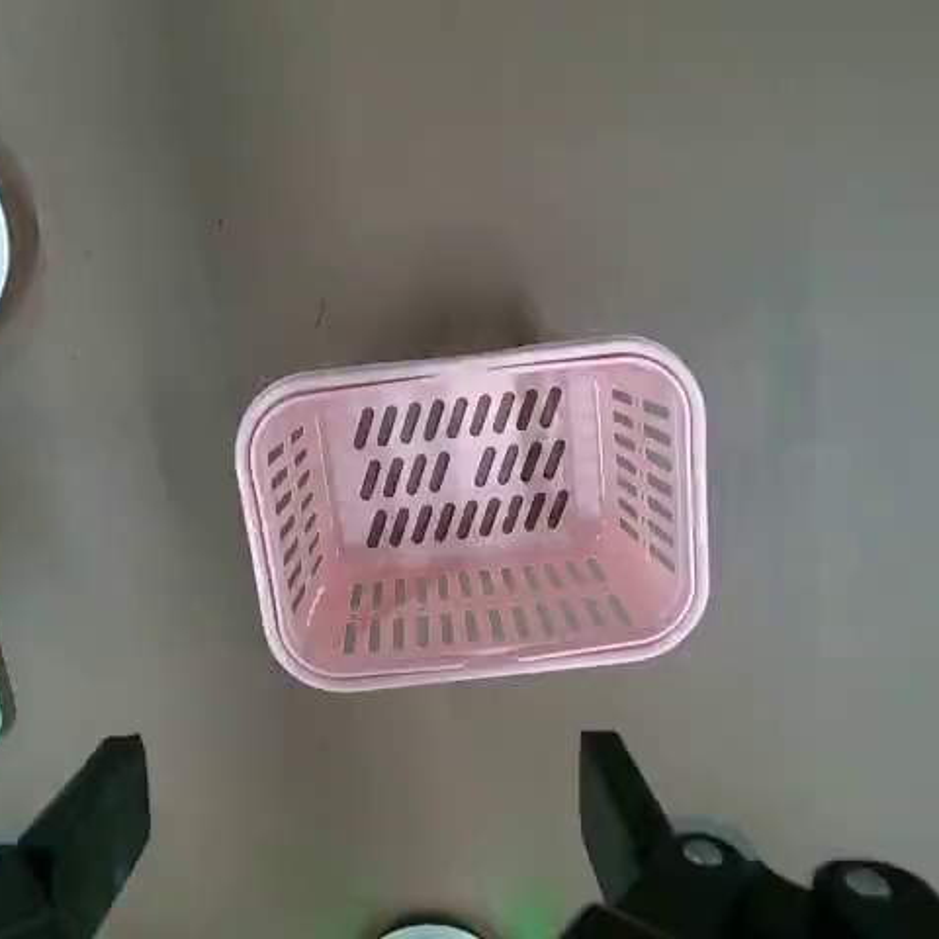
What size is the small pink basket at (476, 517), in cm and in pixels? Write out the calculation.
Real size ≈ 27.5 cm
Edge pixels: (251, 541), (704, 491)
Apparent size = √((704 − 251)² + (541 − 491)²) = 456 px
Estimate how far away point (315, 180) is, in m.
0.553
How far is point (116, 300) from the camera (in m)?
0.574
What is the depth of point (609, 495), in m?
0.598
